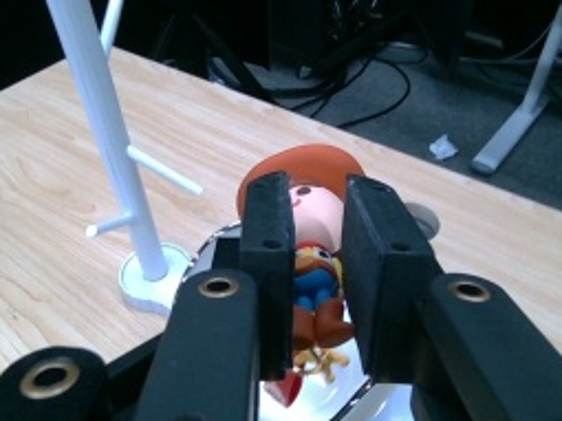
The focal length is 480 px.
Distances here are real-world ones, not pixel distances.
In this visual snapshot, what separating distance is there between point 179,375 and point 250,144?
472 millimetres

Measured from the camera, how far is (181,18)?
152.2cm

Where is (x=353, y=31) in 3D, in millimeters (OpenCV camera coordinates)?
(272, -671, 1781)

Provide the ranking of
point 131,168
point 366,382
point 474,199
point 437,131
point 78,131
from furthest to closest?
1. point 437,131
2. point 78,131
3. point 474,199
4. point 131,168
5. point 366,382

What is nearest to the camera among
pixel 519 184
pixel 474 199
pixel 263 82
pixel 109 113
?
pixel 109 113

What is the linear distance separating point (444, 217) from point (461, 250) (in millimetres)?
39

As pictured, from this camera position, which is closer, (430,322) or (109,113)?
(430,322)

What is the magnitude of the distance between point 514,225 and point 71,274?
38.4cm

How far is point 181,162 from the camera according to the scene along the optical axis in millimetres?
502

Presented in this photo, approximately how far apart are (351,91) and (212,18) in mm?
557

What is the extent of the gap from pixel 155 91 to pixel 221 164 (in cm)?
17.7

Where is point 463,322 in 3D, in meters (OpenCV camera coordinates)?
(0.024, 0.015, 0.064)

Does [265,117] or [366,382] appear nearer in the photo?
[366,382]

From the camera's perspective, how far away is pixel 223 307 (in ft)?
0.222

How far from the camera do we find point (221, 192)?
467 millimetres

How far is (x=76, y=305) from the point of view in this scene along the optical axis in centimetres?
38.2

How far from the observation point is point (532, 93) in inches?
60.00

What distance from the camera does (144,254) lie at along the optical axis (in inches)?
14.09

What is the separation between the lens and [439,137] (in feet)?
5.044

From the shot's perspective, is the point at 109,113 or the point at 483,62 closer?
the point at 109,113

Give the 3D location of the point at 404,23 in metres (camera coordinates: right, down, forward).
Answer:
(0.496, -0.755, 1.910)

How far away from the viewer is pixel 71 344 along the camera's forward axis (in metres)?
0.357
